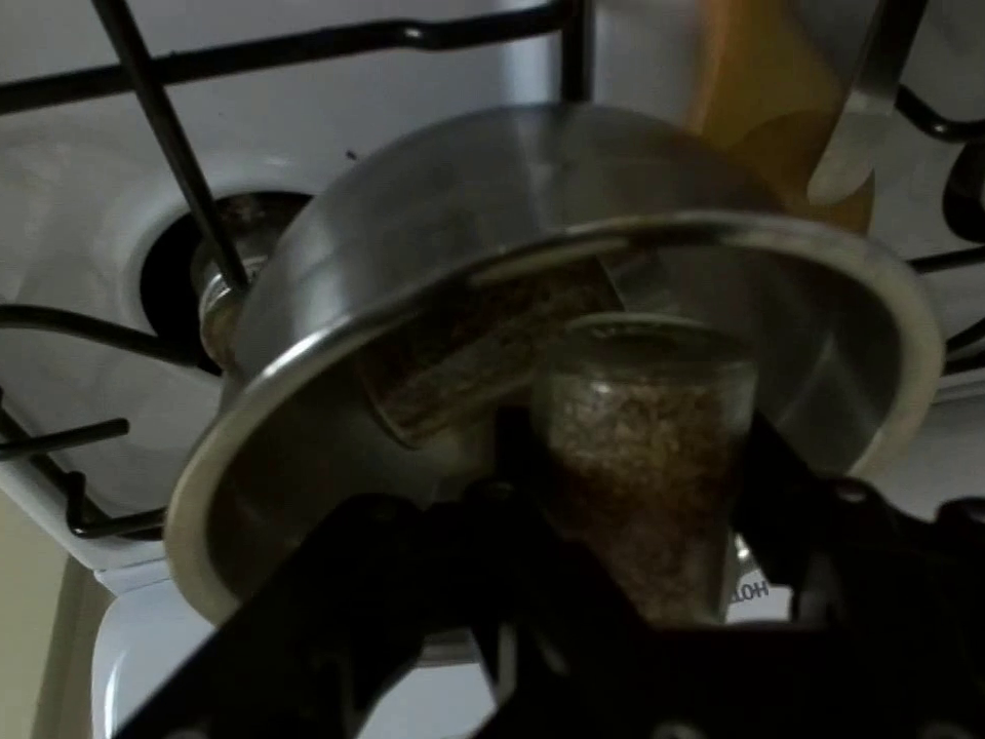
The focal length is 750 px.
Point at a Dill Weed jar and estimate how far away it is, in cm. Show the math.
Position in the image: (642, 391)
Opposite edges: (551, 459), (734, 479)
Size in the image = √((734 - 551)² + (479 - 459)²) = 184 px
Physical size ≈ 3.4 cm
Depth = focal length × physical size / size in the image = 750 × 3.4 / 184 = 13.9 cm
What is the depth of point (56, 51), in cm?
20.4
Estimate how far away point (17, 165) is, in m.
0.226
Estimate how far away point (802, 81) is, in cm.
22.9
